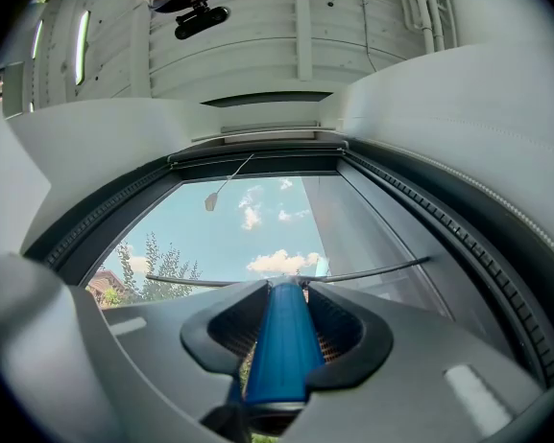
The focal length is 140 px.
Camera-to-point x=335, y=179 range? Report lengths in cm.
=> 48.7 centimetres.
Which is nearer to the camera, would you say: point x=307, y=245 or point x=240, y=99?
=> Point x=307, y=245.
How far is point x=268, y=109 from me, looking through this camera? Report lengths in cm.
=> 94.0 centimetres.
the depth at point x=342, y=174? Report lengths in cm.
=> 45.6 centimetres.
how far away is point x=395, y=193 from the camera in this shot
Report lengths in cm.
=> 21.6 centimetres.
How far would I have to move to get from point x=342, y=174 to point x=307, y=245 in a straight line? Report lengths in cm.
=> 31.1 centimetres.
Depth to point x=193, y=92, please. Report lengths in cm.
=> 104.8 centimetres.
